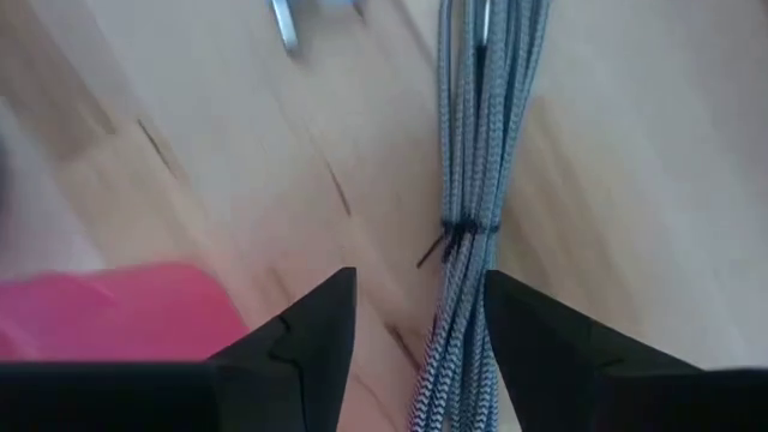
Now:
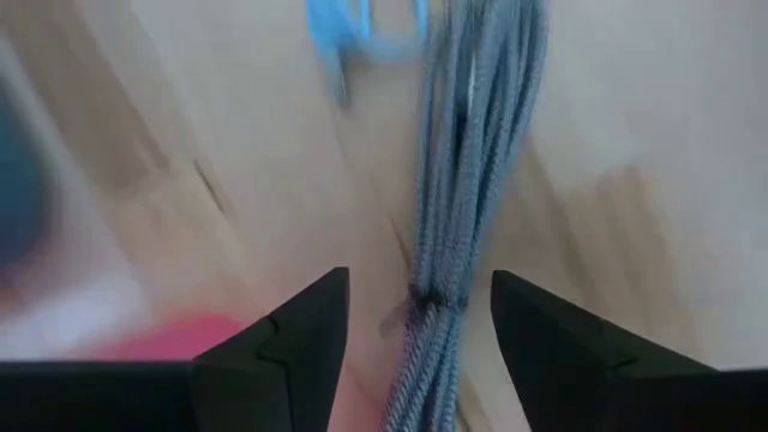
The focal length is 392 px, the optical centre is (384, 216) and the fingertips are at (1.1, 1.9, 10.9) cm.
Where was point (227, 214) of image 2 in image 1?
[175, 172]
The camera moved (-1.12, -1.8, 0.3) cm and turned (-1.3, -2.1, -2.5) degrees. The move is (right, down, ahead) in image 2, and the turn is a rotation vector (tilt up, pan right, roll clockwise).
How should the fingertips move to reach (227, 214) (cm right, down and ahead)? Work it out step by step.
Match in image 1: (175, 172)
Lens distortion: small
With the camera's turn undone = (175, 172) rotated by (1.3, 2.1, 2.5) degrees = (195, 155)
Parallax in y = 155 - 214 = -59 px
Pixels from centre = 155 - 216 = -61 px
Depth = (focal length · move down - pixels from centre · move ahead) / parallax = (392 · (-1.8) - (-61) · 0.3) / (-59) = (-705.6 - (-18.3)) / (-59) = -687.3 / (-59) = 11.6 cm
Right of the camera = (x - centre x) · depth / focal length = (227 - 384) · 11.6 / 392 = -4.6 cm
Down from the camera = (y - centre y) · depth / focal length = (214 - 216) · 11.6 / 392 = -0.1 cm
Offset = (right, down, depth) - fingertips = (-4.6, -0.1, 11.6) - (1.1, 1.9, 10.9) = (-5.7, -2.0, 0.7) cm
Between the fingers? no
